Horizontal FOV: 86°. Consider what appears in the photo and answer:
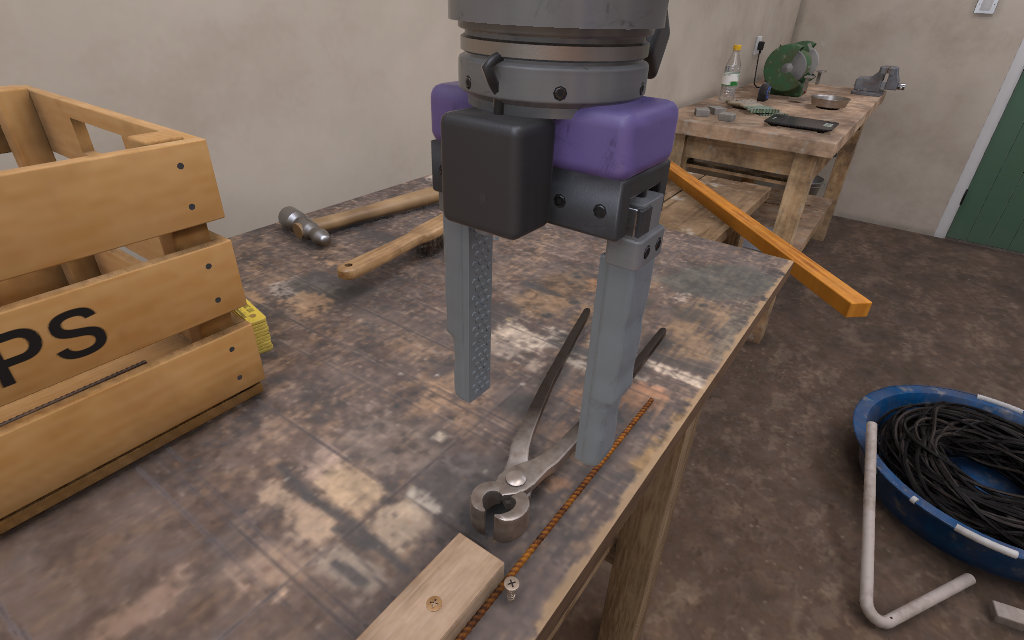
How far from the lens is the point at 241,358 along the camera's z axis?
0.421m

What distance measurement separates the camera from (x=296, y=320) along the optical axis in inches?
21.99

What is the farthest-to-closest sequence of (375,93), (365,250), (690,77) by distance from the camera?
(690,77) → (375,93) → (365,250)

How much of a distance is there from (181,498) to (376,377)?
6.65 inches

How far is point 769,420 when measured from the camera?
180.1 cm

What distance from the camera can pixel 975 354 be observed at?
218.0 centimetres

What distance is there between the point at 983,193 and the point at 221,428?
3978mm

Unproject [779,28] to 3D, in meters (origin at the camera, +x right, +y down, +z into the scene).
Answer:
(1.463, -1.594, 3.005)

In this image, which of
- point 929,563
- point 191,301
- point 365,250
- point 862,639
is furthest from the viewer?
point 929,563

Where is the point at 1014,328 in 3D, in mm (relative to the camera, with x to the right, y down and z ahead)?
(2164, 37, 2365)

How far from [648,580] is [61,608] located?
0.919 m

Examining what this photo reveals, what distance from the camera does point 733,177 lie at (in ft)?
10.657

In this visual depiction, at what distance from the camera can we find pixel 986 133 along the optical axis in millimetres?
2952

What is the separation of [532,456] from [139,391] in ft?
0.891

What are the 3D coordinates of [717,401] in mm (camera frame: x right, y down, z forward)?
(702, 278, 1877)

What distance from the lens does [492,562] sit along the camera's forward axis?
0.312m

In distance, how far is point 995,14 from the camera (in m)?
2.754

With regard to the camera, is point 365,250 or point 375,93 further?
point 375,93

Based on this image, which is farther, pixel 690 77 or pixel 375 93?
pixel 690 77

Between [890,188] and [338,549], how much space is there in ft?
12.849

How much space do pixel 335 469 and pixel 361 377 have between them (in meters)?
0.108

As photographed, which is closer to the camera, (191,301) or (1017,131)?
(191,301)

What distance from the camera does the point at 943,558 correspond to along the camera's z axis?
137.3 centimetres
